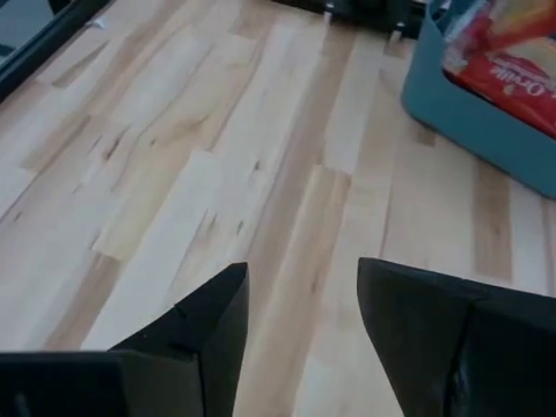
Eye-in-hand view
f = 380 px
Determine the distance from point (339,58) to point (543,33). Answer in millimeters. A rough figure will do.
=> About 256 mm.
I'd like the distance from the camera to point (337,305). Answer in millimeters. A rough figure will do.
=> About 342 mm.
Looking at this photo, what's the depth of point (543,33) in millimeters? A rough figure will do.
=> About 350 mm.
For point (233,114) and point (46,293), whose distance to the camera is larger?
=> Point (233,114).
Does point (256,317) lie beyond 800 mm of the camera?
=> Nope.
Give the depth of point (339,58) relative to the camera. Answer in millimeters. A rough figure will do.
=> About 547 mm.
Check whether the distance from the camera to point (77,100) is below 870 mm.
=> Yep.
